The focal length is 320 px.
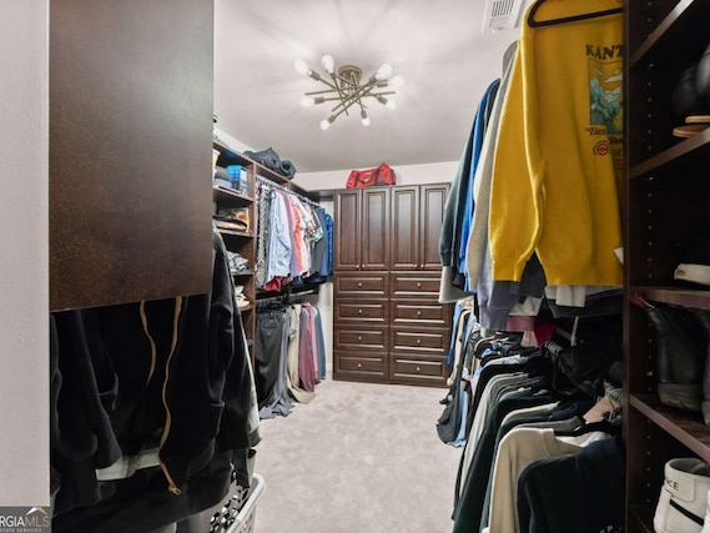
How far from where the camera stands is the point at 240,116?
8.45 feet

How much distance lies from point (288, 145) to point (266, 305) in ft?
5.22

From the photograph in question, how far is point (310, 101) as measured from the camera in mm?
2036

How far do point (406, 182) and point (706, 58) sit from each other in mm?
3280

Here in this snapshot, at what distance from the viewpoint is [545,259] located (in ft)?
2.22

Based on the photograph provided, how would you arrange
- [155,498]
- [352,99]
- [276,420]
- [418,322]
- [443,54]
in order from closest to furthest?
1. [155,498]
2. [443,54]
3. [352,99]
4. [276,420]
5. [418,322]

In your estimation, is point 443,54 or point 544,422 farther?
point 443,54

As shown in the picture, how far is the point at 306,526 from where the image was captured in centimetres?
156

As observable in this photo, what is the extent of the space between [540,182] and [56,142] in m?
0.81

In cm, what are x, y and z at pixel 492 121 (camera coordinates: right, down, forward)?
(37, -39, 85)

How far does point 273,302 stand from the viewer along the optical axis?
3.41m

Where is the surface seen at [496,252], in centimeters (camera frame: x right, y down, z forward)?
(33, -3, 72)

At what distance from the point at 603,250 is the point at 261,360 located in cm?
278

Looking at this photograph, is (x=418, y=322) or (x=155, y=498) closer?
(x=155, y=498)

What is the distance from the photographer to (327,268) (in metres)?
3.81

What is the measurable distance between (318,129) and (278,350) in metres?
1.99

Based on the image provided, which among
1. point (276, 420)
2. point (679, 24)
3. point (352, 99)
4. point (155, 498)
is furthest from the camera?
point (276, 420)

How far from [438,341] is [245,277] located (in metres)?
1.98

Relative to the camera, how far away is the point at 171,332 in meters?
0.87

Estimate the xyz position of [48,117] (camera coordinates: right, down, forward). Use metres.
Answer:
(-0.36, -0.17, 0.40)

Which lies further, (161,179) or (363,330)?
(363,330)

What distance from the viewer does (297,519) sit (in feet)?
5.24

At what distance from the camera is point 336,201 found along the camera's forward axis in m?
3.58
